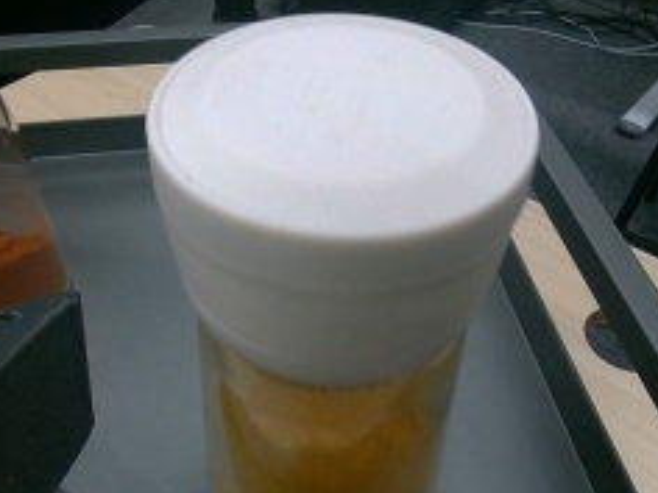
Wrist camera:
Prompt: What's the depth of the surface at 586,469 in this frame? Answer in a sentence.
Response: Measured from the camera, the surface at 586,469 is 0.23 m away.

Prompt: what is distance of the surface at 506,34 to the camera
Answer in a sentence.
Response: The distance from the camera to the surface at 506,34 is 2.50 m.

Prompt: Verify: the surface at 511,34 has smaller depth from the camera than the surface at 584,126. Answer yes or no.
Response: No

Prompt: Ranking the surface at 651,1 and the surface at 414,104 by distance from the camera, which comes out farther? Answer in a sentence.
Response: Between the surface at 651,1 and the surface at 414,104, the object deeper in the scene is the surface at 651,1.

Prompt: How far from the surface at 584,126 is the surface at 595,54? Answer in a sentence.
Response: The surface at 595,54 and the surface at 584,126 sit about 0.55 m from each other.

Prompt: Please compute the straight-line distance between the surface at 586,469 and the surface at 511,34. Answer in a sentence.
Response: The actual distance between the surface at 586,469 and the surface at 511,34 is close to 2.54 m.

